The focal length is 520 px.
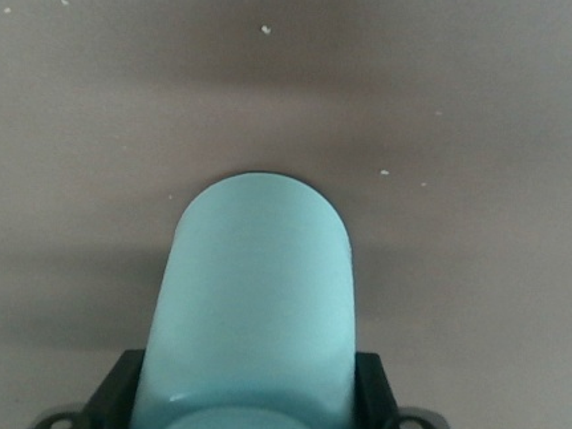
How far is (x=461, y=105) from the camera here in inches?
6.55

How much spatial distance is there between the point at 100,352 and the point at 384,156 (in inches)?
5.64

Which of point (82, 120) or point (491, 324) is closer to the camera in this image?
point (82, 120)

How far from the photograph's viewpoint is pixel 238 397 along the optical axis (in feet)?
0.371

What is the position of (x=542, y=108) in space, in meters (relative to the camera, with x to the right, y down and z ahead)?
(0.084, -0.035, 0.167)

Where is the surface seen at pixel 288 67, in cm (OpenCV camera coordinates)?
(0.1, -4.7, 16.1)

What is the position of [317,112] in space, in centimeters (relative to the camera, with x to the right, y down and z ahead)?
(1.0, -3.4, 16.8)

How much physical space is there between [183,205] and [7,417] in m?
0.143

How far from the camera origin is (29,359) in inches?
8.70

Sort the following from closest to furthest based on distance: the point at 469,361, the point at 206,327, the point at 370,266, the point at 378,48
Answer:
1. the point at 206,327
2. the point at 378,48
3. the point at 370,266
4. the point at 469,361

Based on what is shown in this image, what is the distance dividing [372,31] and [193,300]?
0.315 ft

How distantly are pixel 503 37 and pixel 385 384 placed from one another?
0.359 feet

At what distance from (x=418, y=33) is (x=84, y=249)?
0.462 feet

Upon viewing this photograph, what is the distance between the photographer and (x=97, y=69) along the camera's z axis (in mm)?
162

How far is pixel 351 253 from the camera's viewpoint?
0.194m

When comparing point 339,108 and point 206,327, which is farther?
point 339,108

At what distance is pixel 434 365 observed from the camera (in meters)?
0.221

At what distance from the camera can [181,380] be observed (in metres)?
0.117

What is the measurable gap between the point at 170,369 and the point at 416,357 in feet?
0.426

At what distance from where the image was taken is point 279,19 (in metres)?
0.154

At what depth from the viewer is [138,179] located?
0.180 m

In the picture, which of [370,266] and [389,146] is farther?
[370,266]

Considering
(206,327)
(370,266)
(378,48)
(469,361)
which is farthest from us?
(469,361)
